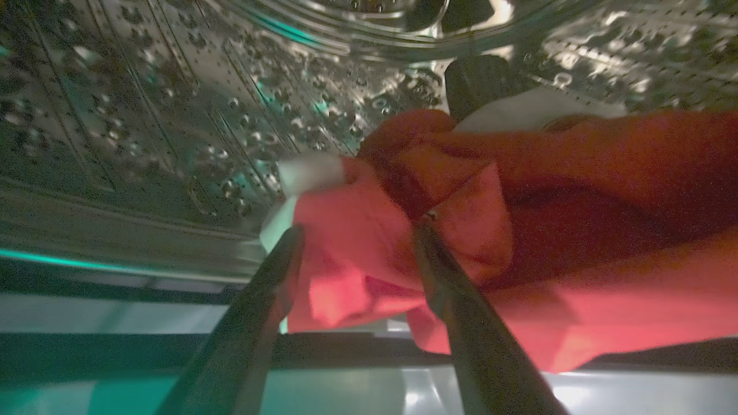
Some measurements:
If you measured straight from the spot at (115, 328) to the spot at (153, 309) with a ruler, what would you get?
0.6 inches
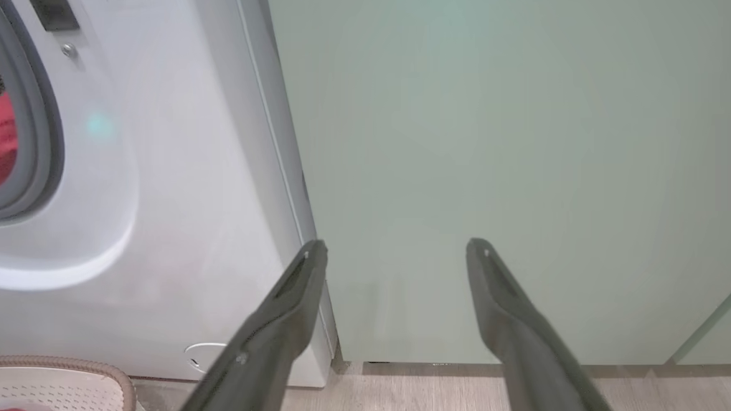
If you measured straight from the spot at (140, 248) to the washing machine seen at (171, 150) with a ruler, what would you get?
5.0 inches
